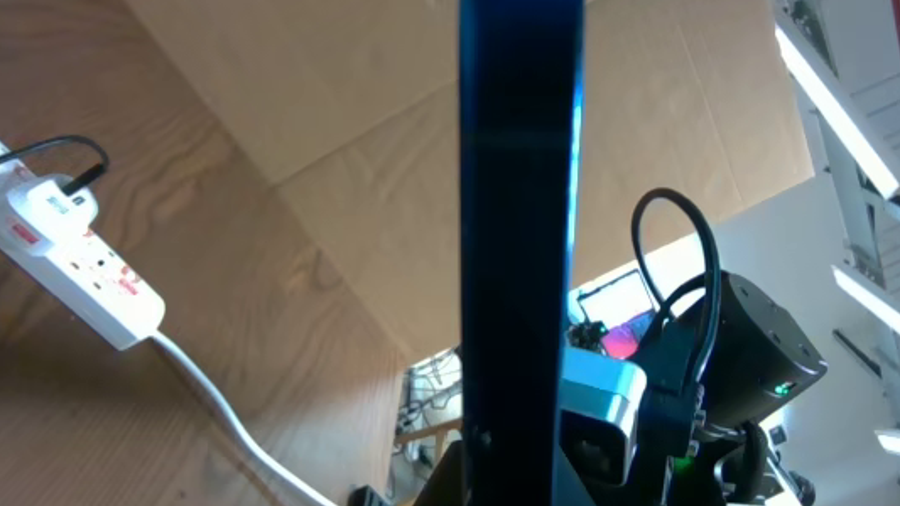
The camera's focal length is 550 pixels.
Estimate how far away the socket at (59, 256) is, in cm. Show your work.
True size: about 6.8 cm
Endpoints: (39, 280), (97, 213)
Size in the image = sqrt((97 - 39)^2 + (280 - 213)^2) = 89 px
Distance = focal length * true size / size in the image = 550 * 6.8 / 89 = 42.0 cm
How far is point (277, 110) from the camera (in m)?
0.825
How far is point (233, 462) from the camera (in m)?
0.546
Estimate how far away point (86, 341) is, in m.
0.461
